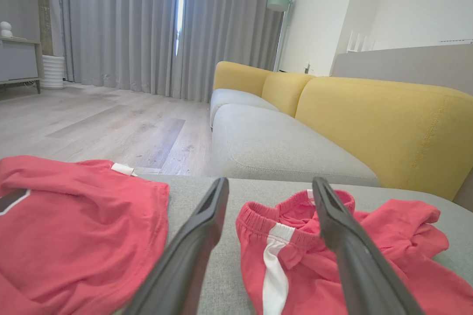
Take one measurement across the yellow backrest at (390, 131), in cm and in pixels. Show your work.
Physical size ≈ 40.2 cm
Opposite edges: (380, 181), (400, 83)
Size in pixels = √((400 - 380)² + (181 - 83)²) = 100 px
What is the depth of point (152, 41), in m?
2.973
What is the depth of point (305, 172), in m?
0.653
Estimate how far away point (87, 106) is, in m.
1.960
